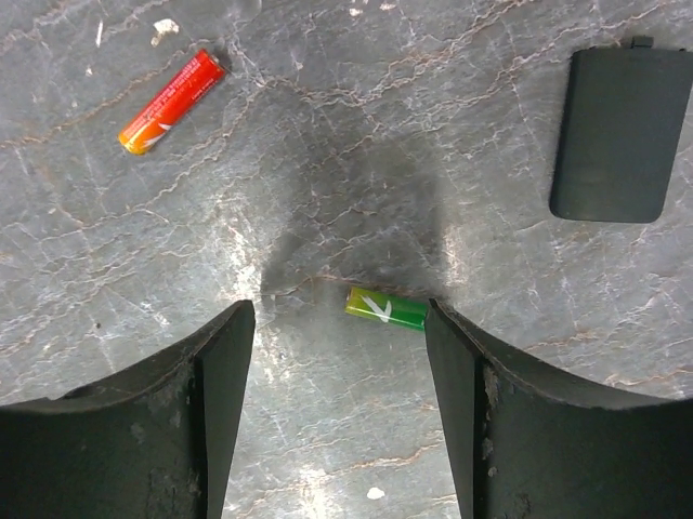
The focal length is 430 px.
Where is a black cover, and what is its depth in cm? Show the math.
Location: (619, 135)
Opposite edges: (608, 222), (637, 36)
Size in the image = √((637 - 608)² + (222 - 36)²) = 188 px
Physical size ≈ 6.0 cm
Depth = focal length × physical size / size in the image = 430 × 6.0 / 188 = 13.7 cm
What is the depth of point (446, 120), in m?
0.15
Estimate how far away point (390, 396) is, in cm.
17.5
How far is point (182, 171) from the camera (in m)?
0.15
